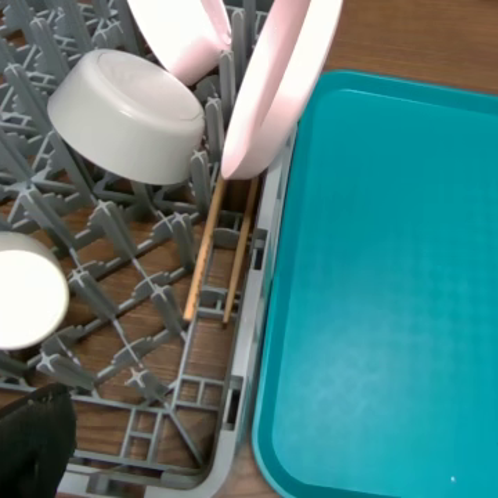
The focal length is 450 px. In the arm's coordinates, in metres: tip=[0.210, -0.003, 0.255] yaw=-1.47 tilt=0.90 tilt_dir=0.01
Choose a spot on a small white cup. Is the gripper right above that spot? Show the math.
Small white cup: pixel (4, 288)
Where the gripper would land: (248, 446)
Offset right in the image ≈ -0.143 m
Offset up in the image ≈ 0.075 m
Image right, in the arm's axes = (cos(yaw), sin(yaw)) = (cos(-1.47), sin(-1.47)) = (0.101, -0.995)
Image up, in the arm's axes = (-sin(yaw), cos(yaw)) = (0.995, 0.101)
Move = offset right · image right + offset up · image up = -0.143 · (0.101, -0.995) + 0.075 · (0.995, 0.101) = (0.060, 0.150) m
New position = tip + move = (0.210, -0.003) + (0.060, 0.150) = (0.270, 0.147) m
Length of the move = √(0.060² + 0.150²) = 0.162 m
Lined up (within 0.02 m)? 0.162 ≥ 0.02, so no
